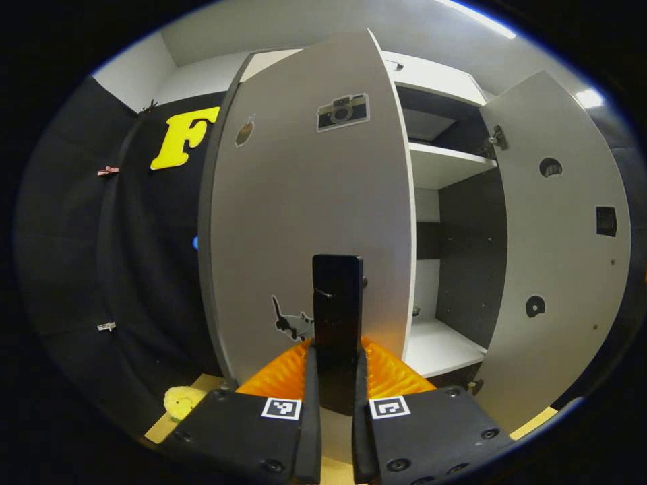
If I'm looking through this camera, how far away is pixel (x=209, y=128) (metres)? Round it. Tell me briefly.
The camera is 0.63 m from pixel (x=209, y=128).
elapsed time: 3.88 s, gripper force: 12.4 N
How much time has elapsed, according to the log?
3.88 s
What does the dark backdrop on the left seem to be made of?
Black fabric
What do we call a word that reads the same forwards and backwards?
It is called a palindrome.
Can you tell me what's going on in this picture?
A gripper with orange fingers holds a dark rectangular object in front of a cabinet decorated with stickers, with one door open to show its shelves.
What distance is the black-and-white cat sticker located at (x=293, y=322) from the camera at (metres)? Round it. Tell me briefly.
Depth: 0.20 m.
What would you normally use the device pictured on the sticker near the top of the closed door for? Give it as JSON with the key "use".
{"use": "taking photographs"}
